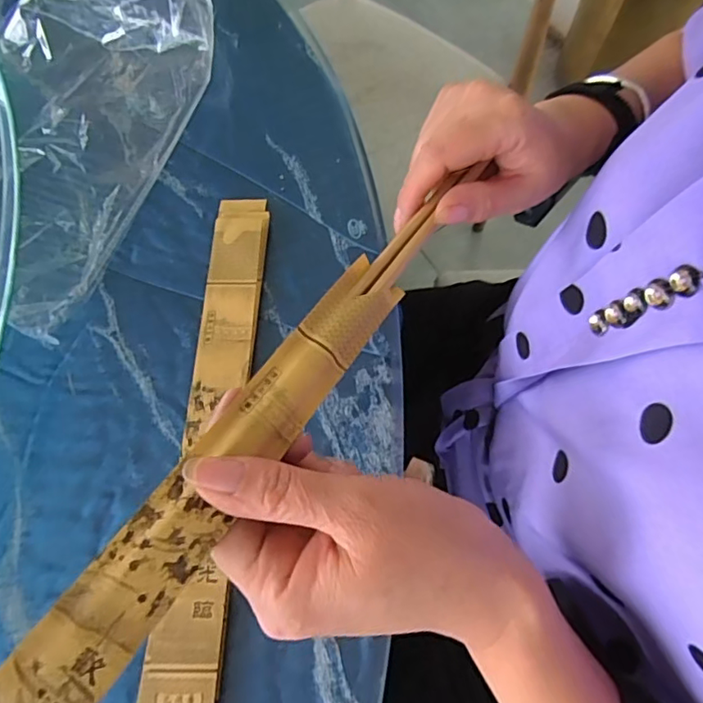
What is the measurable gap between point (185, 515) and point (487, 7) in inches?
65.26

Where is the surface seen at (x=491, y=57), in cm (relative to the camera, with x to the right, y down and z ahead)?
(40.0, -84.8, 144.5)

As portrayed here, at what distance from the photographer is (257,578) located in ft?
0.656

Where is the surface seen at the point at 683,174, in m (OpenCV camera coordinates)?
(0.134, -0.072, 0.210)

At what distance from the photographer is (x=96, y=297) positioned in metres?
0.339

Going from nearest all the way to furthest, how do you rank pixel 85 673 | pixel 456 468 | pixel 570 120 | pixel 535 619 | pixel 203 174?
pixel 85 673 < pixel 535 619 < pixel 570 120 < pixel 203 174 < pixel 456 468

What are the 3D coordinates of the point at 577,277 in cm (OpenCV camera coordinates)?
(11.2, -3.9, 26.7)

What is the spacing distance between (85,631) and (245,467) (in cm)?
6.5

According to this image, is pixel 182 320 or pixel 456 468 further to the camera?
pixel 456 468

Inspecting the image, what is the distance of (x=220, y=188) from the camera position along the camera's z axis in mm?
364

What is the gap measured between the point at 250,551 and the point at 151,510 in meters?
0.037

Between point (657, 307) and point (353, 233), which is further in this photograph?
point (353, 233)

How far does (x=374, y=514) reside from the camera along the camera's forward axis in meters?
0.199

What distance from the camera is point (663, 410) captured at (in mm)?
216

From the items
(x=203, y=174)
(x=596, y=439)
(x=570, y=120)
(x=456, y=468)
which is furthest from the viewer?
(x=456, y=468)

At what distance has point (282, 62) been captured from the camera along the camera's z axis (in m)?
0.408

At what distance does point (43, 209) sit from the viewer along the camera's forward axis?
360 millimetres

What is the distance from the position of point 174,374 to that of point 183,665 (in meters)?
0.138

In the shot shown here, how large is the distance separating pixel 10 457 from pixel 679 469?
32.0 centimetres

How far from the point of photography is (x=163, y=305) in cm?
33.7

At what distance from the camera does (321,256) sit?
1.132 ft

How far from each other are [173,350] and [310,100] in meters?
0.216

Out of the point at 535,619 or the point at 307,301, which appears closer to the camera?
the point at 535,619
